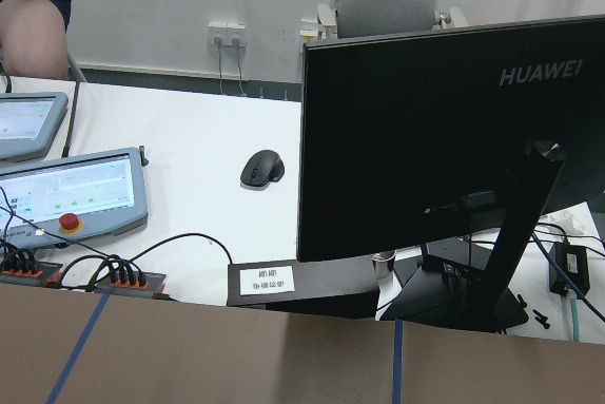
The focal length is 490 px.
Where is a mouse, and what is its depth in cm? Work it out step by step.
Location: (264, 169)
Endpoints: (240, 177), (281, 160)
Size in the image = sqrt((281 - 240)**2 + (177 - 160)**2) = 44 px
True size ~ 9.1 cm
Distance from the camera = focal length * true size / size in the image = 490 * 9.1 / 44 = 101.3 cm
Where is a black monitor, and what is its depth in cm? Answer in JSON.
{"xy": [434, 129], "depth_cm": 54.9}
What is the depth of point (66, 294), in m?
0.658
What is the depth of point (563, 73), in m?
0.548
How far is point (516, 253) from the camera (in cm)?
63.9
